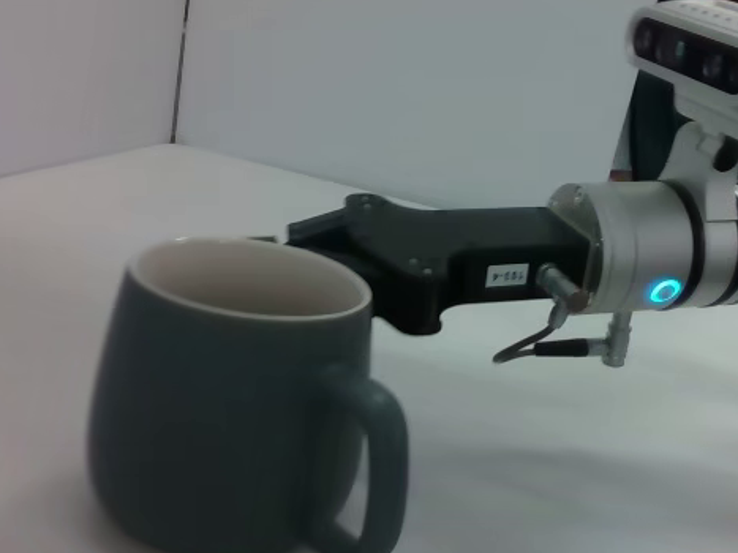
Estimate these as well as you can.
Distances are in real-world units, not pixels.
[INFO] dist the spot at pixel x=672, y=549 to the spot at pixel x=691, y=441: 11.1 cm
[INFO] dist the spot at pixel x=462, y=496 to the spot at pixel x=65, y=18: 47.7 cm
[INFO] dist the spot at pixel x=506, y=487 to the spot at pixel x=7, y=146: 44.3 cm
